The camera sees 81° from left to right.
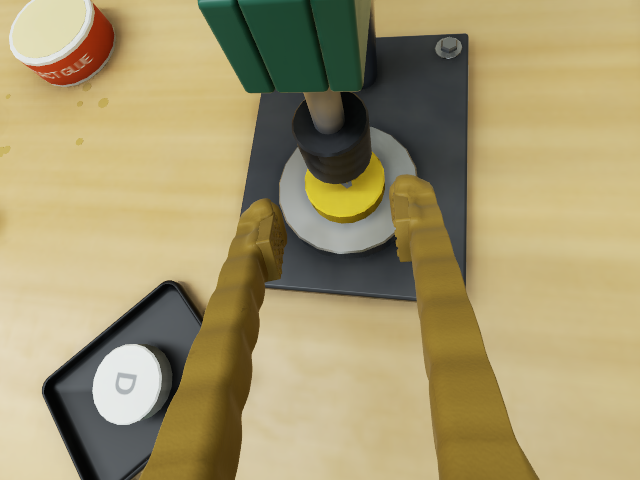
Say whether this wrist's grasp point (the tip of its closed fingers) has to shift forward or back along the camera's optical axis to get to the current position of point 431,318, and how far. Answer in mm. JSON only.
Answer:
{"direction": "back", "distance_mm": 87}

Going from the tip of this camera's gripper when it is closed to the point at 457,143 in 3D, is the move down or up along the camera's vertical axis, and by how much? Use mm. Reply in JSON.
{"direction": "up", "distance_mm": 60}

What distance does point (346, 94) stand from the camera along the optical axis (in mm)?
191

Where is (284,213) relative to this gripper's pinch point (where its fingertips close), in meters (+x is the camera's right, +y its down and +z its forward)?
(-0.033, -0.007, 0.094)

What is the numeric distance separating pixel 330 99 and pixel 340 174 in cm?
4.9

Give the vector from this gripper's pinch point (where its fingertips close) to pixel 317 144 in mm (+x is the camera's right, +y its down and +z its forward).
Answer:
(-9, -36, 14)

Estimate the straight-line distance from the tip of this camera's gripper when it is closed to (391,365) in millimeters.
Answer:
134

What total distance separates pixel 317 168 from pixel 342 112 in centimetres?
3.4

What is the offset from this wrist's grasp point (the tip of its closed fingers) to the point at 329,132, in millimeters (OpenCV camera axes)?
(-3, -41, 12)

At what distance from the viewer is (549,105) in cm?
28.6

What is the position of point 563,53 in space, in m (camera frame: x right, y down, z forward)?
(0.192, -0.147, 0.296)

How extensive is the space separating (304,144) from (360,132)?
2.8 centimetres

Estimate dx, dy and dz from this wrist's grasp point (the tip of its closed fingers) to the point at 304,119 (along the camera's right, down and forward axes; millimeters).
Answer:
(-16, -50, 19)

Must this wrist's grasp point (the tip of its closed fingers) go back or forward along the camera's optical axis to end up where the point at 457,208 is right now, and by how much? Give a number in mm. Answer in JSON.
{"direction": "forward", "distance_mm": 92}

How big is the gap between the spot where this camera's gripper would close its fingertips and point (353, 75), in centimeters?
6.5

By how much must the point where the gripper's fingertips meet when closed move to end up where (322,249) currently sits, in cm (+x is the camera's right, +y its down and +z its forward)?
(-0.6, 1.8, 8.3)

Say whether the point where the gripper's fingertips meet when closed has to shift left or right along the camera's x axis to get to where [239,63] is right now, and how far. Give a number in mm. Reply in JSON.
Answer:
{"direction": "left", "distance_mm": 34}

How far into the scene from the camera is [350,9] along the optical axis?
9.9 cm

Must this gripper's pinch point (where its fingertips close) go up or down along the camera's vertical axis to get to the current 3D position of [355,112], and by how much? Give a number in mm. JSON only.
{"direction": "up", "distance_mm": 52}

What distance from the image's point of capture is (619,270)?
24.7 centimetres
